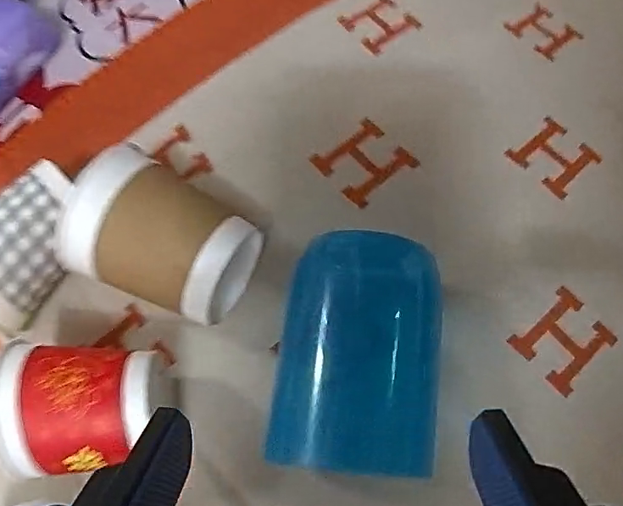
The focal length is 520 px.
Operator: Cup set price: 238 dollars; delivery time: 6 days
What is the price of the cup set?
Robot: 238 dollars
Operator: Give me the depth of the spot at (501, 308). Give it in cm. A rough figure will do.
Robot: 27 centimetres
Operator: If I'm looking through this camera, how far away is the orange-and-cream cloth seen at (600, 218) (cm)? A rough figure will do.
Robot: 28 centimetres
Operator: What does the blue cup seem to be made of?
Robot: It seems to be made of shiny plastic.
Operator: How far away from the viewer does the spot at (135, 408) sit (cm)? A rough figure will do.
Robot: 22 centimetres
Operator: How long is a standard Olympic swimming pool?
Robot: A standard Olympic swimming pool is 50 metres long.
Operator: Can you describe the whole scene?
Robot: A cream cloth with an orange border and a repeated orange H pattern covers the surface. A blue cup sits between the two dark gripper fingers, and to its left are a brown and white cup, a red and white one, and a grey and white checked item. In the top left corner there is something purple next to a printed pattern.
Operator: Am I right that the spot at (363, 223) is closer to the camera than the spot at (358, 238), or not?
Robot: no
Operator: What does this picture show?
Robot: It shows a blue cup upside down between two dark gripper fingers, with several other cups beside it on a cream cloth printed with orange letter H's.
